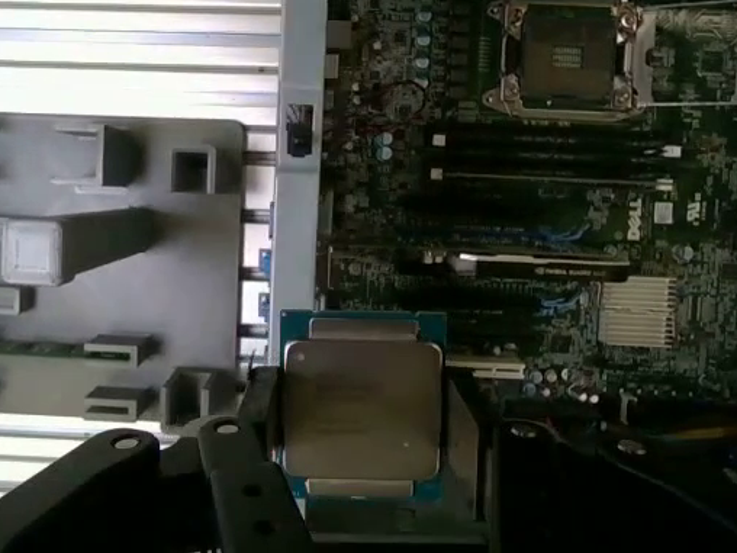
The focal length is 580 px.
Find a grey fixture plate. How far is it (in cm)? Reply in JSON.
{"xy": [173, 292], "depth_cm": 39.0}
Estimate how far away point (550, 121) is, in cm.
36.1
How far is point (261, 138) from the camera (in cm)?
39.0
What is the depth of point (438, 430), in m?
0.156
